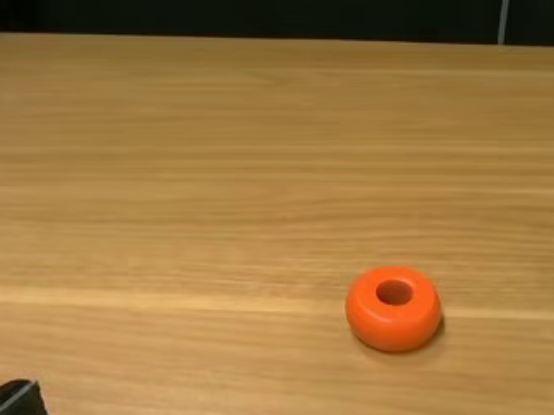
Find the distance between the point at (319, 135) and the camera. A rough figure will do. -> The distance between the lens and the point at (319, 135) is 454 mm.
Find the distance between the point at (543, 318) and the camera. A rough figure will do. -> The distance between the lens and the point at (543, 318) is 300 mm.
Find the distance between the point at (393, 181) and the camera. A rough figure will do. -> The distance between the lens and the point at (393, 181) is 402 mm.
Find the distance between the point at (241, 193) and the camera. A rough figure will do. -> The distance between the lens and the point at (241, 193) is 400 mm.
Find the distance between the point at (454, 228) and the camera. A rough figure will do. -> The distance between the lens and the point at (454, 228) is 360 mm.
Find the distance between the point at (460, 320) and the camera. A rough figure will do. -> The distance between the lens and the point at (460, 320) is 302 mm.
